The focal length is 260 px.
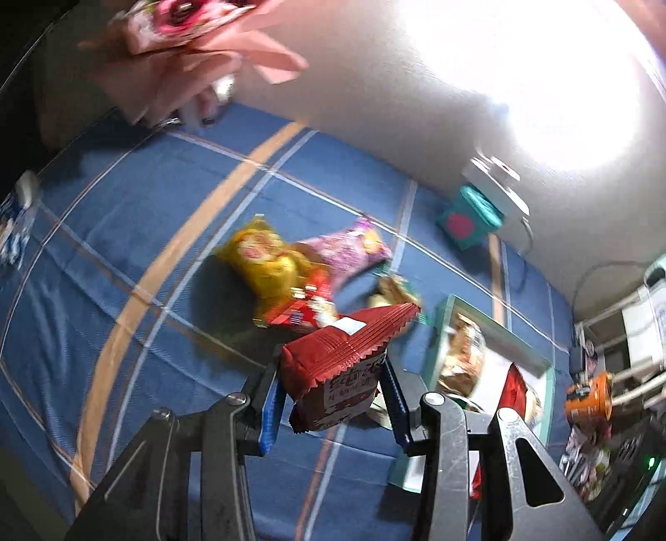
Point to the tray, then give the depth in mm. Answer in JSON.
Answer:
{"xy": [537, 362], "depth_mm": 326}

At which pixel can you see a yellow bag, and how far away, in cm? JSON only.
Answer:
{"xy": [262, 262], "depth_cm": 20.8}

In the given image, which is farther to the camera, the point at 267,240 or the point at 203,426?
the point at 267,240

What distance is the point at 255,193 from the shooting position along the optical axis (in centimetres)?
29.7

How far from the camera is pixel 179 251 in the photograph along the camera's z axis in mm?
236

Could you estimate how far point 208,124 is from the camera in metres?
0.328

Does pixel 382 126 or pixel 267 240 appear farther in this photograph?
pixel 382 126

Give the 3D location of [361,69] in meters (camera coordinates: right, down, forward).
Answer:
(0.044, -0.329, 0.284)

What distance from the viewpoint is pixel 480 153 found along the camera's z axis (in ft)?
1.047

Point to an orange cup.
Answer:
(589, 398)

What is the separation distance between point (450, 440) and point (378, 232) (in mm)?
299

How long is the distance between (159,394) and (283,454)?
0.406ft

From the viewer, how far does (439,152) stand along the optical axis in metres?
0.363

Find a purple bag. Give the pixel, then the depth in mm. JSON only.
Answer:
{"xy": [346, 250], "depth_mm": 260}

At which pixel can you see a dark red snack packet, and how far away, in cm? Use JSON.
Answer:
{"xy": [337, 366], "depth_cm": 8.8}

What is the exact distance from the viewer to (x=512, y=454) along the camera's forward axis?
46mm

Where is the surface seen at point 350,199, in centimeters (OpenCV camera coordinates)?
(2.6, -12.1, 34.2)

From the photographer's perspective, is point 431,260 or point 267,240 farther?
point 431,260

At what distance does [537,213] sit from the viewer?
367 mm

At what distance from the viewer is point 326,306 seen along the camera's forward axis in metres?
0.219

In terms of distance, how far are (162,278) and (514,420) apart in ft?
0.937

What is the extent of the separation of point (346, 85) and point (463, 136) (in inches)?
8.04
